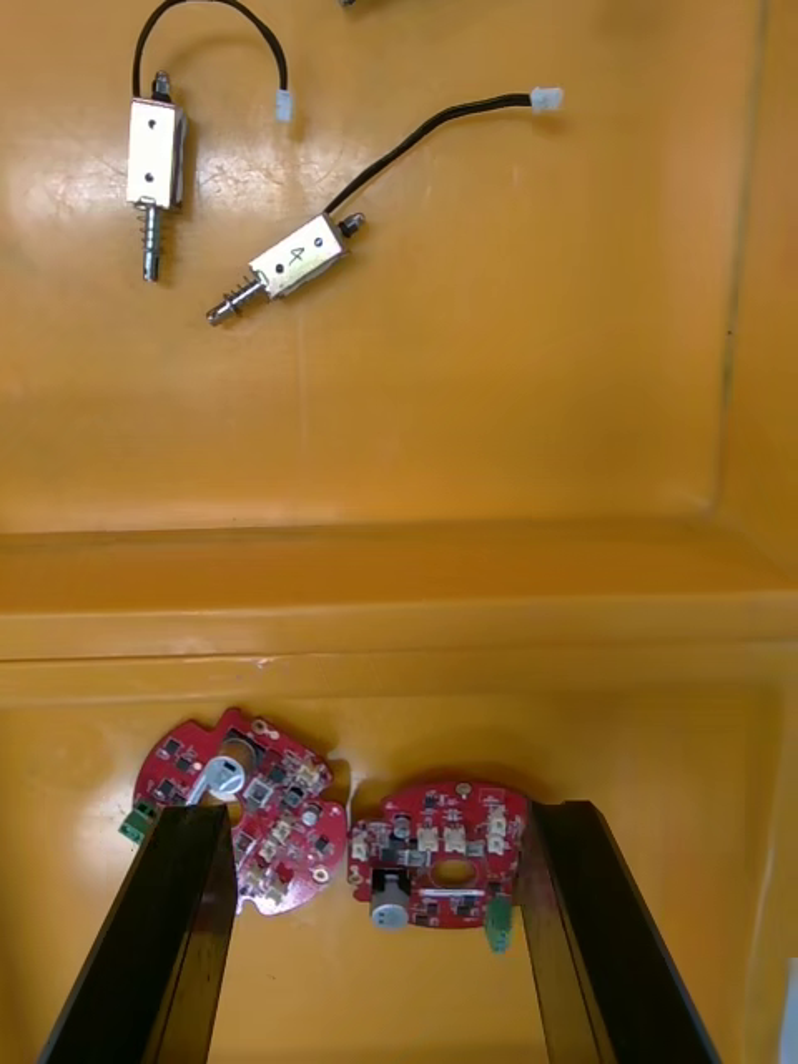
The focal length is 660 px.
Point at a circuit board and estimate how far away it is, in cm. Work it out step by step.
Position in the image: (283, 840)
Edge pixels: (152, 749), (334, 869)
Size in the image = sqrt((334 - 152)^2 + (869 - 749)^2) = 218 px
True size ≈ 9.0 cm
Distance from the camera = focal length * true size / size in the image = 660 * 9.0 / 218 = 27.2 cm
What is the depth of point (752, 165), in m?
0.21
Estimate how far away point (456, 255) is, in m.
0.22
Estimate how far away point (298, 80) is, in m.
0.21
